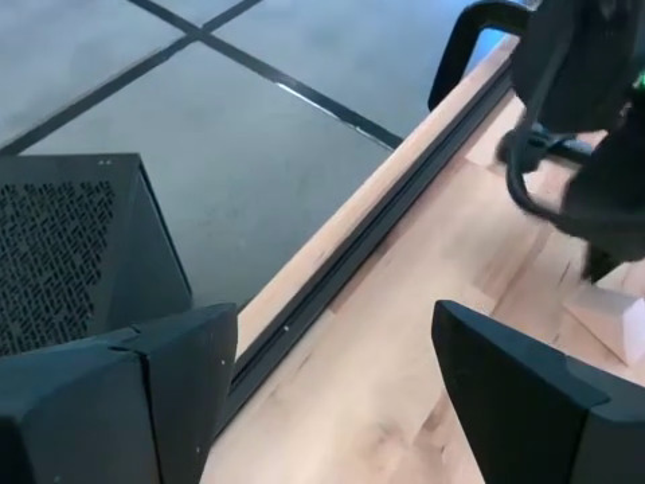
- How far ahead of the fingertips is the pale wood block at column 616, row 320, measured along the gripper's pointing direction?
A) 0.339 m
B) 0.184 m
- B
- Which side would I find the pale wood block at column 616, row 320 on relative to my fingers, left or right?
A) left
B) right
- B
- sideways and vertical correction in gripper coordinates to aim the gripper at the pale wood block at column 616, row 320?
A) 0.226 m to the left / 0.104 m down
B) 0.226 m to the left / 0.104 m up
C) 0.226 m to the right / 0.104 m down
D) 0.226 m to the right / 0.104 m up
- C
